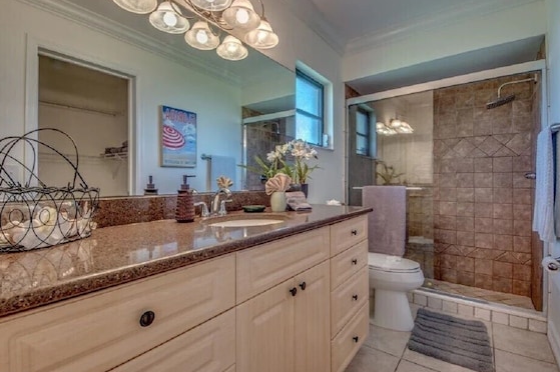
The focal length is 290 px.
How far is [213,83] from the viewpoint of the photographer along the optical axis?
5.10ft

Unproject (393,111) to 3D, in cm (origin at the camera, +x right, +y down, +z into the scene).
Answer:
(116, -77, 294)

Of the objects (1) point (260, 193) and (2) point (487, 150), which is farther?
(2) point (487, 150)

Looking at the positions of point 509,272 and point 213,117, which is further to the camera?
point 509,272

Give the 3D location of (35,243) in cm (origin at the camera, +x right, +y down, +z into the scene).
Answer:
(-57, 13, 68)

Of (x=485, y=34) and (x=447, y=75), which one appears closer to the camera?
(x=485, y=34)

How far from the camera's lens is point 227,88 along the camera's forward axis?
1.63 meters

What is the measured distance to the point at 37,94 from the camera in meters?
0.93

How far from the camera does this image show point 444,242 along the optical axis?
9.69ft

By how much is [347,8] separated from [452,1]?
0.74m

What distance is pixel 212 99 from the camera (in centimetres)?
154

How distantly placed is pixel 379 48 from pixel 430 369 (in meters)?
2.43

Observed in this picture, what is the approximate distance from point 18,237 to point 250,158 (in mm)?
1232

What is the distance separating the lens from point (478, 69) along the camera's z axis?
2509 mm

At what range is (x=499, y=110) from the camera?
268 cm

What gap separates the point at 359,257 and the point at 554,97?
61.9 inches

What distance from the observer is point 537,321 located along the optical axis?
1.92 metres

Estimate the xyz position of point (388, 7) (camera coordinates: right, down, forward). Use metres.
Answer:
(0.81, -1.34, 2.12)

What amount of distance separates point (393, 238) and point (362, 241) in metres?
0.96

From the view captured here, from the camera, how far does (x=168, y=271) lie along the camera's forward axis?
2.10 feet

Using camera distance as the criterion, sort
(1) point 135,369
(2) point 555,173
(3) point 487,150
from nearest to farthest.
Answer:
(1) point 135,369 → (2) point 555,173 → (3) point 487,150

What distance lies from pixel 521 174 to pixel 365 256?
199 centimetres

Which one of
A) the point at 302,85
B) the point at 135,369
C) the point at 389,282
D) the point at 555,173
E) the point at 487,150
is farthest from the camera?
the point at 487,150
